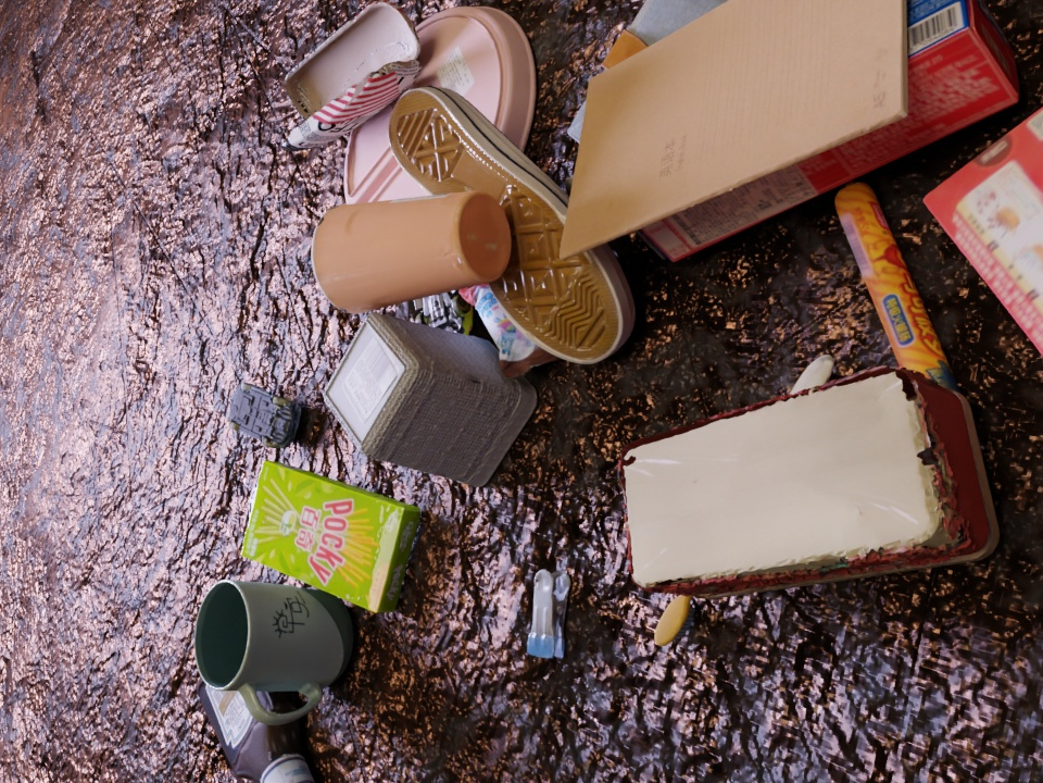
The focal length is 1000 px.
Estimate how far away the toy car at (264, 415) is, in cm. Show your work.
Opposite edges: (228, 405), (297, 430)
True size ~ 7.0 cm
Size in the image = sqrt((297 - 228)**2 + (430 - 405)**2) = 73 px
Distance from the camera = focal length * true size / size in the image = 1000 * 7.0 / 73 = 95.9 cm
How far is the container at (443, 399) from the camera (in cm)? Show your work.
Opposite edges: (334, 372), (525, 425)
True size ~ 14.2 cm
Size in the image = sqrt((525 - 334)**2 + (425 - 372)**2) = 198 px
Distance from the camera = focal length * true size / size in the image = 1000 * 14.2 / 198 = 71.7 cm
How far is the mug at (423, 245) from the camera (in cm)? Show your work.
Opposite edges: (313, 268), (509, 221)
True size ~ 13.6 cm
Size in the image = sqrt((509 - 313)**2 + (268 - 221)**2) = 202 px
Distance from the camera = focal length * true size / size in the image = 1000 * 13.6 / 202 = 67.3 cm
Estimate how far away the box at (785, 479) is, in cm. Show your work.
Opposite edges: (626, 506), (982, 455)
True size ~ 17.8 cm
Size in the image = sqrt((982 - 626)**2 + (506 - 455)**2) = 360 px
Distance from the camera = focal length * true size / size in the image = 1000 * 17.8 / 360 = 49.4 cm
